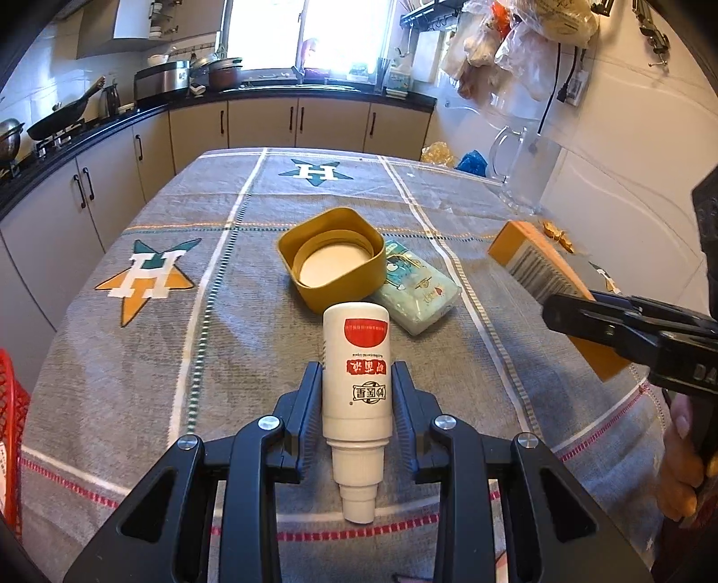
**How far away does the white bottle at pixel (357, 385) sit from the point where this was shot? (Unit: centimeters)**
Roughly 10.2 cm.

**What's the depth to the worktop at pixel (134, 367)? (Unit: centimeters)**
Around 12.5 cm.

**Relative to the camera, is the spot at (558, 441) farther off than the spot at (553, 106)? Reply YES or NO.**
NO

**I'd like the distance from the camera to the pale blue tissue pack at pixel (419, 292). (Unit: centimeters)**
18.5 cm.

**For this image, is the yellow square lid at pixel (332, 258) less than 48 cm away from the camera? Reply YES or NO.**
YES

